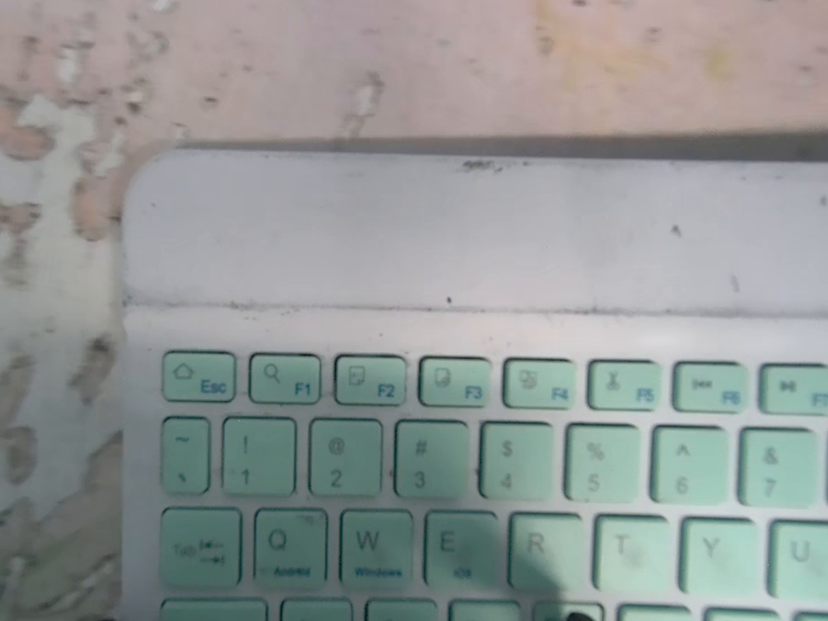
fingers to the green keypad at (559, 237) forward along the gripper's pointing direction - 28 millimetres
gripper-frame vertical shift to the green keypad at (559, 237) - 63 millimetres up
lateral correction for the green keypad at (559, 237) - right
